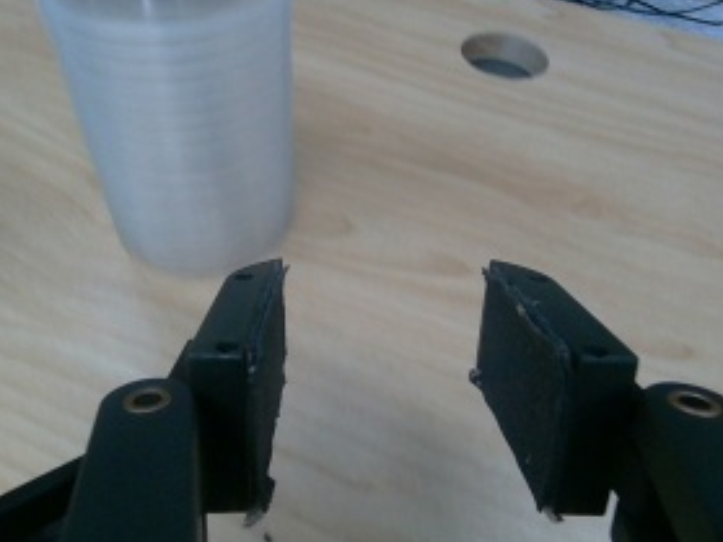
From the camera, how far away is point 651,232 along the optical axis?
24.5 centimetres

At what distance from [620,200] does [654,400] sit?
0.205 m

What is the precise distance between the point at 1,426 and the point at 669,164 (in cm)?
29.7

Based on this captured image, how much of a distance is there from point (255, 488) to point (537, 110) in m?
0.266

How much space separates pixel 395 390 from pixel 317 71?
0.624ft

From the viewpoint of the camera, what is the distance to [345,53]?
31.6 cm

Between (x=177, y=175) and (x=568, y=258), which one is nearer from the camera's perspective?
(x=177, y=175)

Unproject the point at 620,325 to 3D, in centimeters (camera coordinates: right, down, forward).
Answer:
(9.5, 2.0, 21.3)

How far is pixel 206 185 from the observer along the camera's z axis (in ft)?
0.595

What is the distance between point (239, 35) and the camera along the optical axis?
6.14 inches

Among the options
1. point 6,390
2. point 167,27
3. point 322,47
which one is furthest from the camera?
point 322,47

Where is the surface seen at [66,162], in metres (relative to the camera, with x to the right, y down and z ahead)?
(-0.131, -0.048, 0.241)

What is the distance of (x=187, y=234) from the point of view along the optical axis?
0.194 metres

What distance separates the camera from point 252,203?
7.82 inches

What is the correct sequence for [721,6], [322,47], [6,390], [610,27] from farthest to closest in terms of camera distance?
[721,6], [610,27], [322,47], [6,390]

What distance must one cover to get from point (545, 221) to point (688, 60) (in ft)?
0.585

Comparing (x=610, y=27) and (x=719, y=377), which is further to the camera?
(x=610, y=27)

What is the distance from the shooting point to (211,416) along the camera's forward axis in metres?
0.075

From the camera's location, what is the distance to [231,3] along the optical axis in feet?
0.494

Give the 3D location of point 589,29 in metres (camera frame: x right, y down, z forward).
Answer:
(0.139, -0.147, 0.354)

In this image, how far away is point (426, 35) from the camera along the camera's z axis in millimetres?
335

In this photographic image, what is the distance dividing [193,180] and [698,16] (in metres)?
1.908

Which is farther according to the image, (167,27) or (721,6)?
(721,6)
